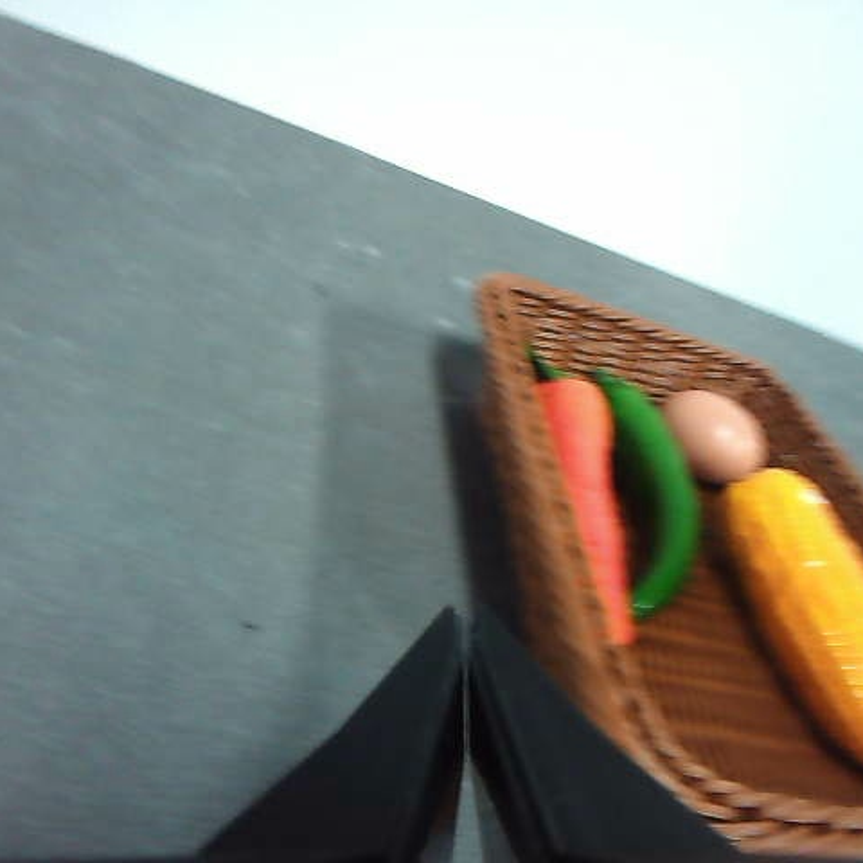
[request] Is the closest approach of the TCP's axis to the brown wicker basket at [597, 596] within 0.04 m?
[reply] nope
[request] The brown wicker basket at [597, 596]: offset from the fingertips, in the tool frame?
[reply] 0.037 m right, 0.058 m down, 0.102 m forward
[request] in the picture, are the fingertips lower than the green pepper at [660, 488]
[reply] yep
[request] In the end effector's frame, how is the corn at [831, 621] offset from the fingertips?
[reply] 0.139 m right, 0.108 m down, 0.166 m forward
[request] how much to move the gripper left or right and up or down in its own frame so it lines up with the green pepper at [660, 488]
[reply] 0.086 m right, 0.081 m down
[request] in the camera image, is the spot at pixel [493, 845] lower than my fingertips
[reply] yep
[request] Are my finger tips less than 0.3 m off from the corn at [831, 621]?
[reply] yep
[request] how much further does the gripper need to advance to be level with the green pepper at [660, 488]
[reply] 0.230 m
